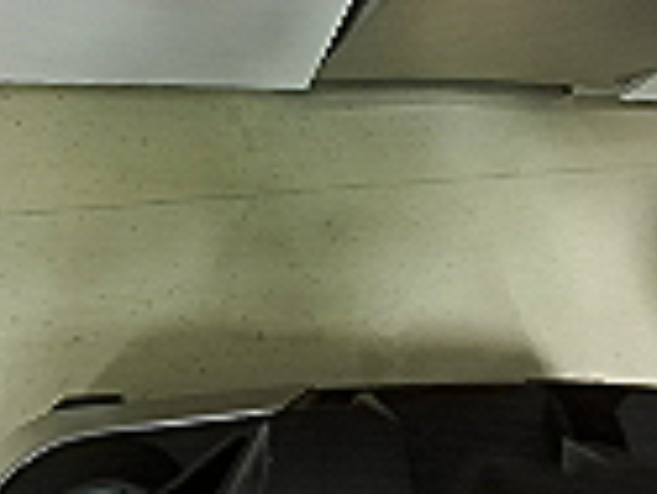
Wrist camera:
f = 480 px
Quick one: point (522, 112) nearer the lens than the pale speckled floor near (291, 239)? Nope.
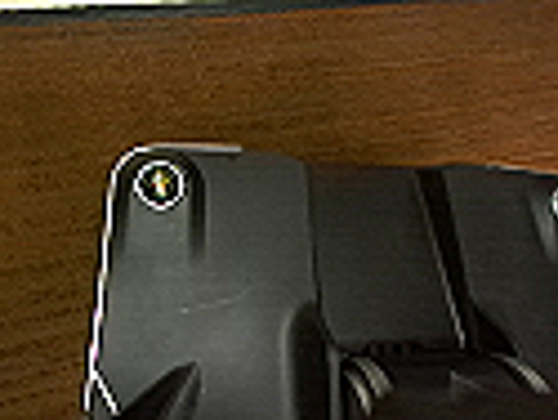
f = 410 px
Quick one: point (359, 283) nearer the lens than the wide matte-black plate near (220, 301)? Nope.
